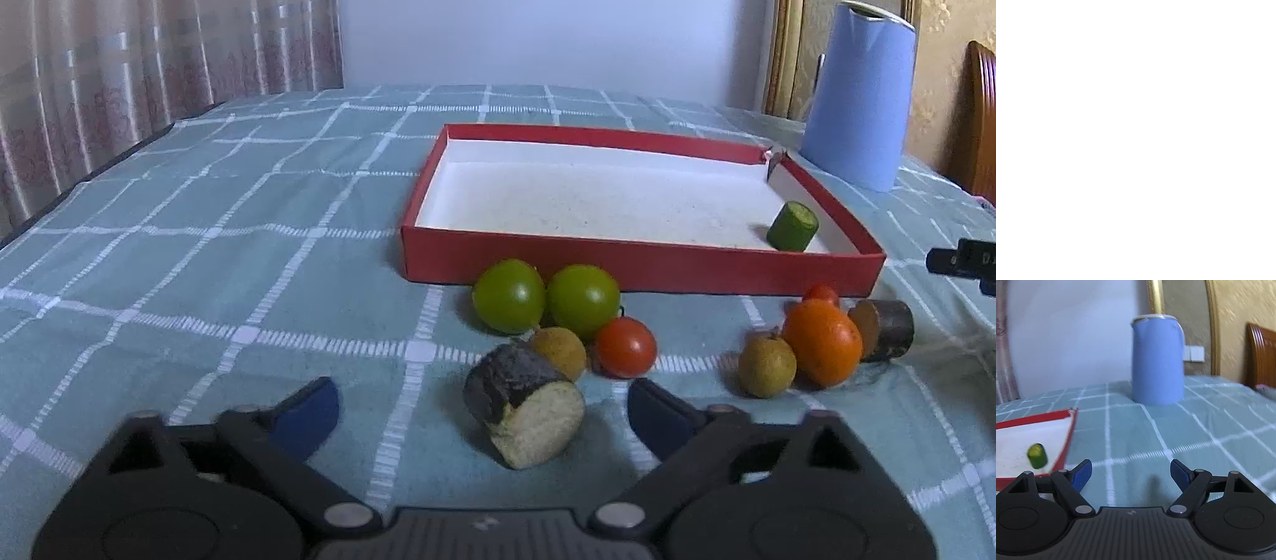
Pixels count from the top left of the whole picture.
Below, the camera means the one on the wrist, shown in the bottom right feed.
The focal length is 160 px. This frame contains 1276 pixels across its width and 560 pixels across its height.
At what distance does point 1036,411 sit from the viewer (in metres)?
0.422

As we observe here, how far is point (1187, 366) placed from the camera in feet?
2.888

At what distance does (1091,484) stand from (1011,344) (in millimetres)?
1468

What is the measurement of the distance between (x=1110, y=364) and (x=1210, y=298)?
78.4cm

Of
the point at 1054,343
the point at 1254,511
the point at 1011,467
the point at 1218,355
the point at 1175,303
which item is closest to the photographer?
the point at 1254,511

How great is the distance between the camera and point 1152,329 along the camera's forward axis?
0.329 meters

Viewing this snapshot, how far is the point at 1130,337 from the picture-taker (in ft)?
3.061

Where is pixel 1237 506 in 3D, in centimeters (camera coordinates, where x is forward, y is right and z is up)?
(5.0, 4.3, -3.6)

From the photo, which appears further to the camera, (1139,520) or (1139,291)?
(1139,291)

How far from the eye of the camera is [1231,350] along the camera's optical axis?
821mm

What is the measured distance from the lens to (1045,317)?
34.18 inches

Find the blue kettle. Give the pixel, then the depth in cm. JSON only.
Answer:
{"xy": [1157, 362], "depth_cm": 36.0}

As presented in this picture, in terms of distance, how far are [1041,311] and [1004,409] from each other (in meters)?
0.865

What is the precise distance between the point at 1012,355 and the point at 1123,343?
98.8 centimetres

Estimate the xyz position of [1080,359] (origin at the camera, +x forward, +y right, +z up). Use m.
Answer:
(1.015, -0.384, 0.423)

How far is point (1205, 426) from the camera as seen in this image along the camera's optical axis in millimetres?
288

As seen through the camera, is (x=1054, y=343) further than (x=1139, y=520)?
Yes

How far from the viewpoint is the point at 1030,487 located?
6.4 cm
